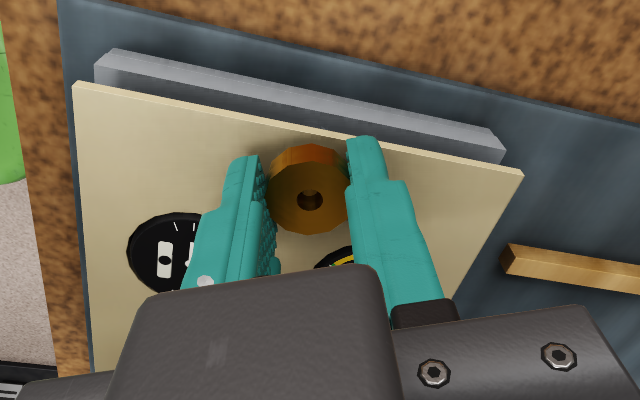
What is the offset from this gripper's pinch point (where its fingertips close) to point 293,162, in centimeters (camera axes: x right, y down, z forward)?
(-0.5, -0.5, -1.8)

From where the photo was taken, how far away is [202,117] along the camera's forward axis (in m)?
0.15

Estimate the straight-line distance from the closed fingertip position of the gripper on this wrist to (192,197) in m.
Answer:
0.05

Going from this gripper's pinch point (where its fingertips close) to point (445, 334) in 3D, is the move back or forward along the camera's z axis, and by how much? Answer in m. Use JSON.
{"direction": "back", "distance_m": 0.087}

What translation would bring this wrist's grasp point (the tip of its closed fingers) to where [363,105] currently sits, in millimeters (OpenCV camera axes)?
(22, -32, 28)

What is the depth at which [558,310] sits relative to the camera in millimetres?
71

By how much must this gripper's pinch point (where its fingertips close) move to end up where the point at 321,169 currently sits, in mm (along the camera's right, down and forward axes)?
(4, -3, -18)

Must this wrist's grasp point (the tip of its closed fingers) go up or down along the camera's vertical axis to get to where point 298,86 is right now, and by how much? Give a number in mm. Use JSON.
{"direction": "up", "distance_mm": 40}

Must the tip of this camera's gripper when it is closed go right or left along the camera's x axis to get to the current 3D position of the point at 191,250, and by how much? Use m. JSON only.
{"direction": "left", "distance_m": 0.048}

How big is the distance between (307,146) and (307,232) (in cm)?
3.0

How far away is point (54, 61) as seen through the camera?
0.608ft

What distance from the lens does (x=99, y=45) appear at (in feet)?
0.57

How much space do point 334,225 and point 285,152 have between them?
30 millimetres

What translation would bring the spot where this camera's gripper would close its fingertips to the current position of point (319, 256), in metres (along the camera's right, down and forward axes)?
(0.003, 0.031, 0.031)

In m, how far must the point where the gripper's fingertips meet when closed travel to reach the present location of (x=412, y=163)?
0.04

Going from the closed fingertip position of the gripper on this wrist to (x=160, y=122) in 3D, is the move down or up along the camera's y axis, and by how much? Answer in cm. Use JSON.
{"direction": "up", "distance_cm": 1.9}

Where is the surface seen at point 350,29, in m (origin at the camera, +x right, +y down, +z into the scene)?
(0.012, -0.069, 0.182)

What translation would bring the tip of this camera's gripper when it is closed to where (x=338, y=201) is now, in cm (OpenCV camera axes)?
(1.0, 0.7, -1.0)

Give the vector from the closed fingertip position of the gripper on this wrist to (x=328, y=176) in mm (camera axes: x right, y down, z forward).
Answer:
(6, 0, -16)

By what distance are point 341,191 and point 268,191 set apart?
24 millimetres
